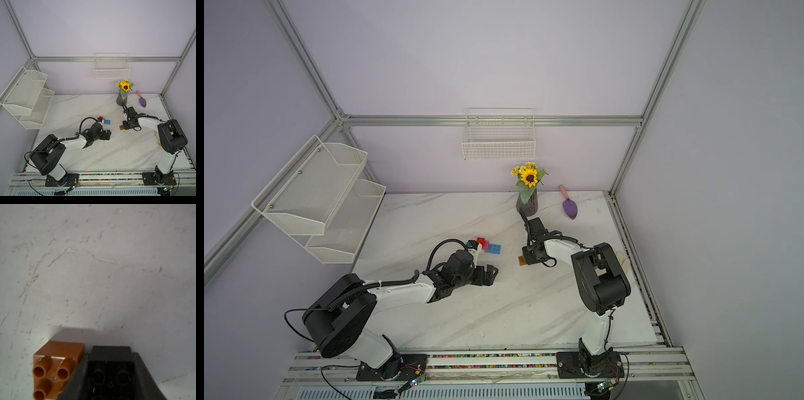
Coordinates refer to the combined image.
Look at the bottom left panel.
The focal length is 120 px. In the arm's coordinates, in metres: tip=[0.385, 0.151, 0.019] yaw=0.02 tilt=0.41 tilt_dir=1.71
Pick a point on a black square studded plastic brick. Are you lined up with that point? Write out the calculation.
Black square studded plastic brick: at (111, 363)
Going straight down, the gripper lands at: (110, 360)
Offset right in the picture ≈ 0.001 m
Offset up in the picture ≈ 0.008 m (measured parallel to the ground, though from here the point appears below the landing spot)
Picture right, in the arm's axes = (cos(yaw), sin(yaw)) = (cos(0.02), sin(0.02)) = (1.000, 0.020)
Picture up, in the arm's axes = (-sin(yaw), cos(yaw)) = (-0.020, 1.000)
Move = offset right × picture right + offset up × picture up = 0.001 × (1.000, 0.020) + 0.008 × (-0.020, 1.000) = (0.001, 0.008) m
Target = tip + move = (0.385, 0.151) + (0.001, 0.008) = (0.386, 0.159) m
Distance to move = √(0.001² + 0.008²) = 0.008 m
Lined up (within 0.02 m)? 0.008 < 0.02, so yes
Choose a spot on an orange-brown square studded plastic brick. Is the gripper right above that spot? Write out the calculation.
Orange-brown square studded plastic brick: at (57, 359)
Going straight down, the gripper lands at: (110, 360)
Offset right in the picture ≈ -0.037 m
Offset up in the picture ≈ 0.008 m
Picture right, in the arm's axes = (cos(yaw), sin(yaw)) = (cos(0.02), sin(0.02)) = (1.000, 0.020)
Picture up, in the arm's axes = (-sin(yaw), cos(yaw)) = (-0.020, 1.000)
Move = offset right × picture right + offset up × picture up = -0.037 × (1.000, 0.020) + 0.008 × (-0.020, 1.000) = (-0.037, 0.007) m
Target = tip + move = (0.385, 0.151) + (-0.037, 0.007) = (0.348, 0.158) m
Distance to move = √((-0.037)² + 0.007²) = 0.038 m
Lined up (within 0.02 m)? 0.038 ≥ 0.02, so no
